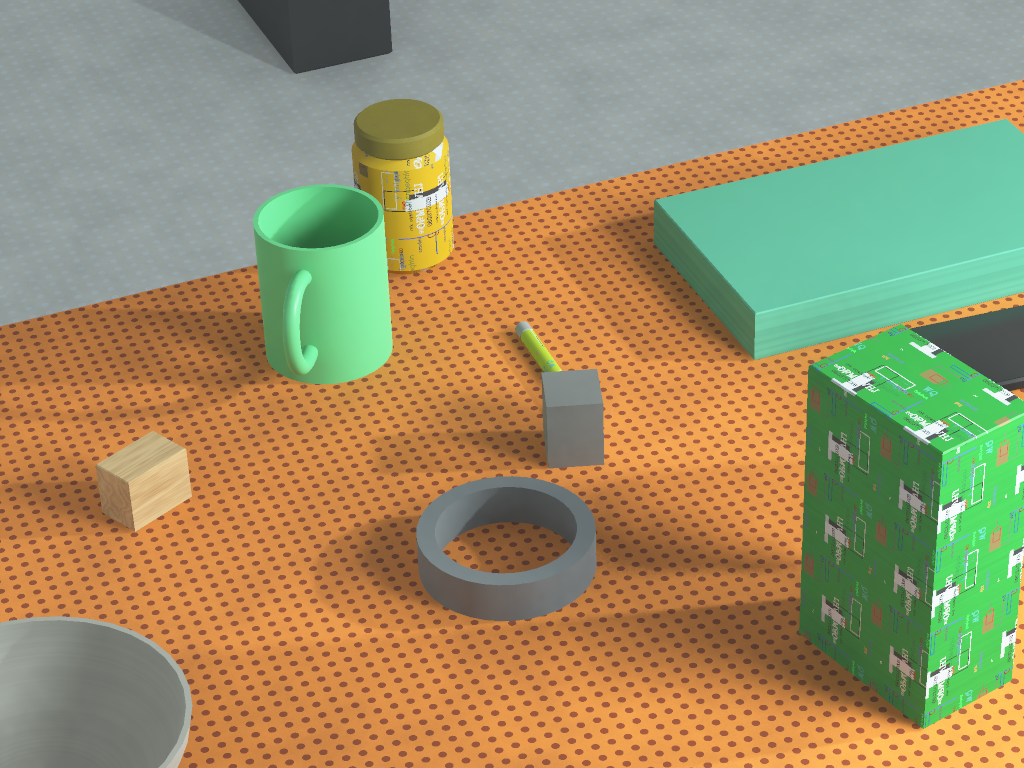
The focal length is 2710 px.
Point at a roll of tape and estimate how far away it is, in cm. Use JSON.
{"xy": [506, 588], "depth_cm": 140.5}
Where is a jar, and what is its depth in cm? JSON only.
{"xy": [407, 180], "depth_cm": 166.1}
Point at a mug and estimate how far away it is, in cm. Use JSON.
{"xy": [323, 287], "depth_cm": 156.8}
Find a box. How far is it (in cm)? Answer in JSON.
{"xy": [912, 523], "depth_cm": 128.2}
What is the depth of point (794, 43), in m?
3.359
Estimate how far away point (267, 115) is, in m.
3.249
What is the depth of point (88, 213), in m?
3.070
